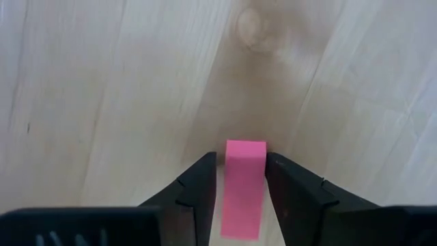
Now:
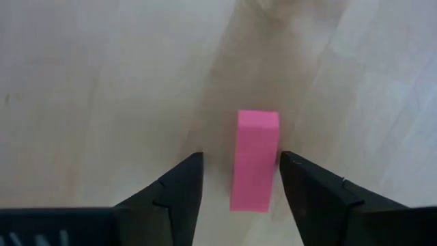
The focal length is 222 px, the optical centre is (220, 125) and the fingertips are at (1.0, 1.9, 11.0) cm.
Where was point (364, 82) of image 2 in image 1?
[354, 111]
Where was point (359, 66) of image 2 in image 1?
[348, 95]
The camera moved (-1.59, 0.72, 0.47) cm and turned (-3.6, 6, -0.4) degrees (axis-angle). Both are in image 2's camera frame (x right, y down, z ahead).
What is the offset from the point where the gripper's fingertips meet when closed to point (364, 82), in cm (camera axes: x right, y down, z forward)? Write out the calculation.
In image 1: (354, 111)
Lens distortion: small
With the camera's turn undone = (354, 111) rotated by (3.6, -6, 0.4) degrees = (325, 99)
Shift in x = 325 - 364 = -39 px
Pixels from centre = 325 - 220 = 105 px
Depth = (focal length · move right - pixels from centre · move ahead) / shift = (222 · (-1.59) - 105 · 0.47) / (-39) = (-352.98 - 49.35) / (-39) = -402.33 / (-39) = 10.3 cm
Right of the camera = (x - centre x) · depth / focal length = (364 - 220) · 10.3 / 222 = 6.7 cm
Down from the camera = (y - centre y) · depth / focal length = (82 - 125) · 10.3 / 222 = -2.0 cm
From the fingertips = (right, down, depth) - fingertips = (6.7, -2.0, 10.3) - (1.0, 1.9, 11.0) = (5.7, -3.9, -0.7) cm
Between the fingers? no
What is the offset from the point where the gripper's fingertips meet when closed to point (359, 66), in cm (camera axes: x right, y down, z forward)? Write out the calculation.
In image 1: (348, 95)
Lens distortion: small
With the camera's turn undone = (348, 95) rotated by (3.6, -6, 0.4) degrees = (320, 83)
Shift in x = 320 - 359 = -39 px
Pixels from centre = 320 - 220 = 100 px
Depth = (focal length · move right - pixels from centre · move ahead) / shift = (222 · (-1.59) - 100 · 0.47) / (-39) = (-352.98 - 47) / (-39) = -399.98 / (-39) = 10.3 cm
Right of the camera = (x - centre x) · depth / focal length = (359 - 220) · 10.3 / 222 = 6.4 cm
Down from the camera = (y - centre y) · depth / focal length = (66 - 125) · 10.3 / 222 = -2.7 cm
From the fingertips = (right, down, depth) - fingertips = (6.4, -2.7, 10.3) - (1.0, 1.9, 11.0) = (5.4, -4.6, -0.7) cm
Between the fingers? no
